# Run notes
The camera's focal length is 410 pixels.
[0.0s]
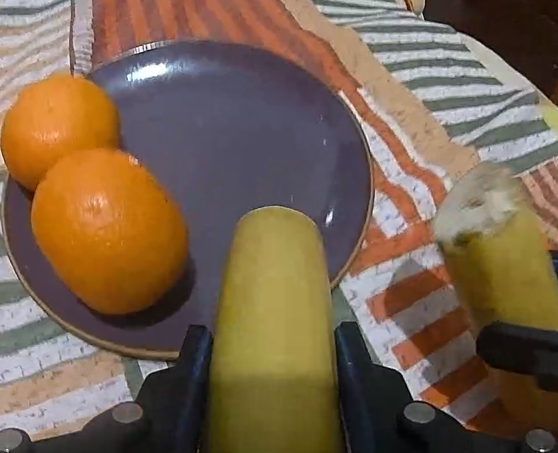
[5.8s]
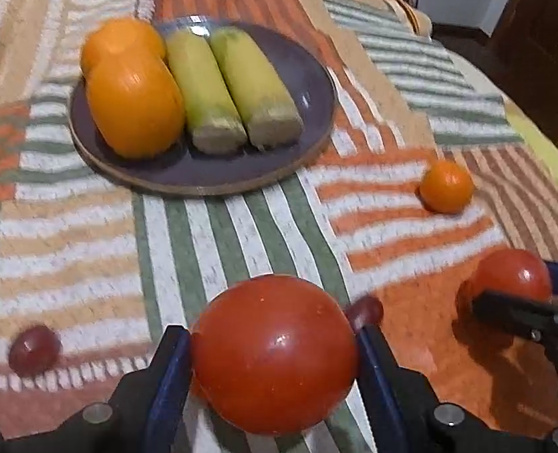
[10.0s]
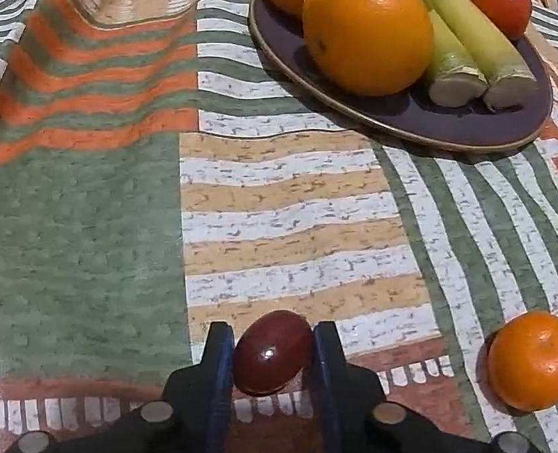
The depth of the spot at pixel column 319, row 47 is 18cm.
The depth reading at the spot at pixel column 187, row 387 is 9cm.
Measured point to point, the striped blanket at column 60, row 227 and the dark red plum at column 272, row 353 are 9cm apart.
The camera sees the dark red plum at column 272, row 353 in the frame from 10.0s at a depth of 11cm.
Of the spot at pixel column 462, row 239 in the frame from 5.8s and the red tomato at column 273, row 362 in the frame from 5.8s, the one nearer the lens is the red tomato at column 273, row 362 in the frame from 5.8s.
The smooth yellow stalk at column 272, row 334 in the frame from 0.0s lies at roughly 10cm from the camera.
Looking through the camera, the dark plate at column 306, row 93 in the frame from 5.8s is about 30cm away.
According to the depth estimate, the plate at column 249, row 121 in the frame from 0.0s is 23cm from the camera.
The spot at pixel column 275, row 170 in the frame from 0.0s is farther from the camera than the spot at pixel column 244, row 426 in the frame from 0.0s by 13cm.
